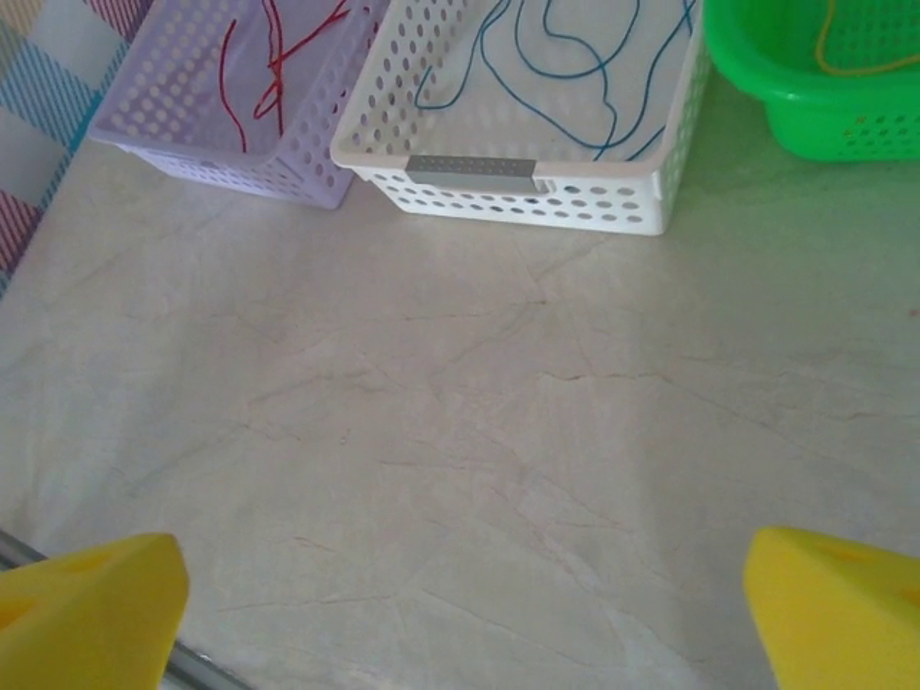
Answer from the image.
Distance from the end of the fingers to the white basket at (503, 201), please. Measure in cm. 28.5
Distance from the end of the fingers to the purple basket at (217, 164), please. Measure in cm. 41.0
